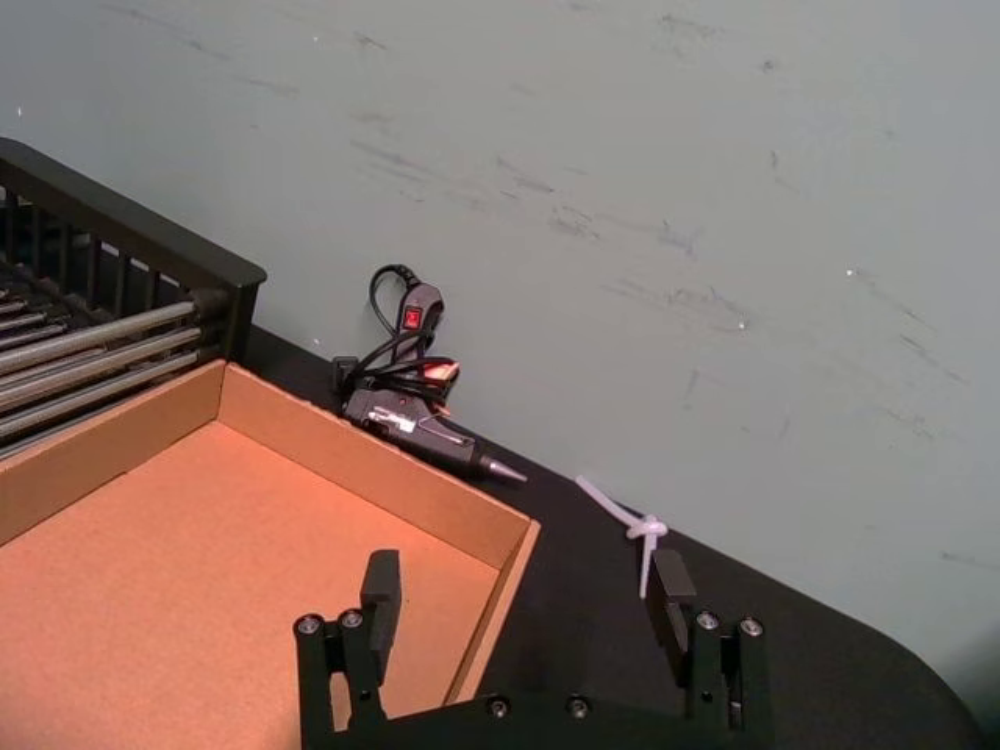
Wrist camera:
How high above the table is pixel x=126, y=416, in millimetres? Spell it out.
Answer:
thirty-seven millimetres
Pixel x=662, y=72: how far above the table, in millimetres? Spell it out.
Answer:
two hundred fifty-six millimetres
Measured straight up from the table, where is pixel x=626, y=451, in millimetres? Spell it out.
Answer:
forty-one millimetres
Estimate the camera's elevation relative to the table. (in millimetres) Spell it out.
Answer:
two hundred forty millimetres
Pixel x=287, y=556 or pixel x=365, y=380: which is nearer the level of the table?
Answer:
pixel x=287, y=556
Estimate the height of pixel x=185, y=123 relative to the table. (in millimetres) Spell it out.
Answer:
one hundred eighteen millimetres
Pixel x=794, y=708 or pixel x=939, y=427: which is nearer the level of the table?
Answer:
pixel x=794, y=708
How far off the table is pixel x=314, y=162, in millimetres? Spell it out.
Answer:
one hundred thirty-two millimetres
